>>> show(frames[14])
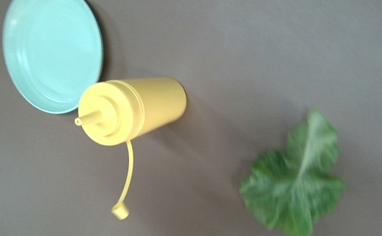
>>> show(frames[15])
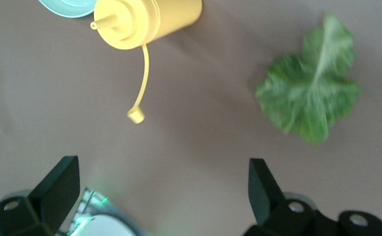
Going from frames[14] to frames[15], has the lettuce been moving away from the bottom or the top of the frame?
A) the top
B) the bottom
B

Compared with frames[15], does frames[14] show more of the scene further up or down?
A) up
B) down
A

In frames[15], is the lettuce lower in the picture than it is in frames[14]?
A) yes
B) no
B

